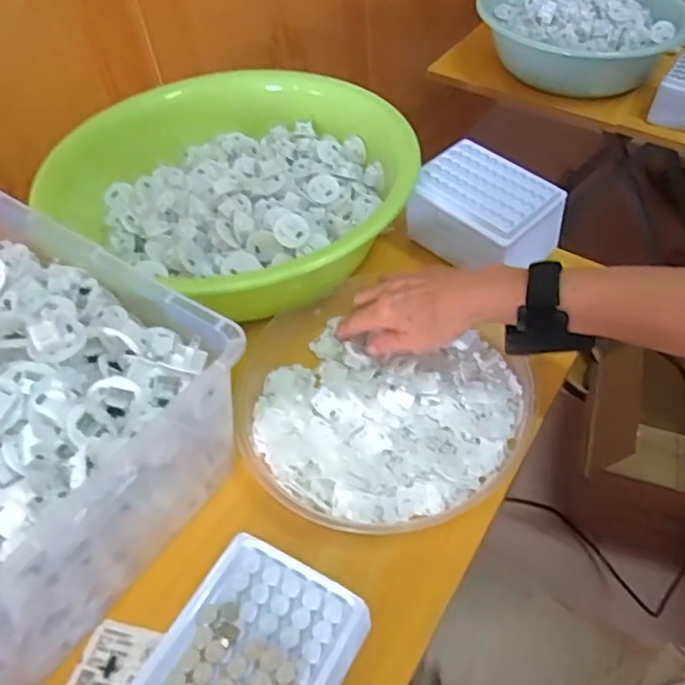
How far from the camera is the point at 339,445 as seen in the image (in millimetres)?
494

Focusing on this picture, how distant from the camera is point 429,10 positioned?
1377mm

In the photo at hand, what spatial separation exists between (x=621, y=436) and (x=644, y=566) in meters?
0.25

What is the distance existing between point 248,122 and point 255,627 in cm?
51.2

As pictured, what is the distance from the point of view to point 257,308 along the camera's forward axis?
592mm

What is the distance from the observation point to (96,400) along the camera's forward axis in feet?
1.39

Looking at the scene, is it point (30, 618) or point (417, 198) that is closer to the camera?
point (30, 618)

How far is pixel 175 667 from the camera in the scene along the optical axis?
16.15 inches

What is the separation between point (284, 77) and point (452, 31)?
1004 mm

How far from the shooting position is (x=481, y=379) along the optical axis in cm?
53.8

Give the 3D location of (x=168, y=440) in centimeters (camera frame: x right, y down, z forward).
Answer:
(-10.2, 5.5, 41.9)

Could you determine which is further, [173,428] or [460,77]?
[460,77]

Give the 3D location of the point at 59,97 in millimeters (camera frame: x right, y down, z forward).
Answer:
(-301, -267, 697)

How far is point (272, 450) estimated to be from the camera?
50.1cm

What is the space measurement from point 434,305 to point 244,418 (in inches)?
6.96

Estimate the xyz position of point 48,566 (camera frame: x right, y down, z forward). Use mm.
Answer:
(-151, 114, 386)

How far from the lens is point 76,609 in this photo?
0.45m

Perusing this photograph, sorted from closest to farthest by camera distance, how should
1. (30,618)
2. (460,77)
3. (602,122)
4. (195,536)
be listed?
(30,618) → (195,536) → (602,122) → (460,77)

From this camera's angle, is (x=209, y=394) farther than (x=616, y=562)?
No

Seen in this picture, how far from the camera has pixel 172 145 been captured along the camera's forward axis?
2.306 ft

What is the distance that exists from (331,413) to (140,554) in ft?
0.50

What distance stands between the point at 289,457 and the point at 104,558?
0.13 meters

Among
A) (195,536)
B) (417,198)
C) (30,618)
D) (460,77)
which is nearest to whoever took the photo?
(30,618)
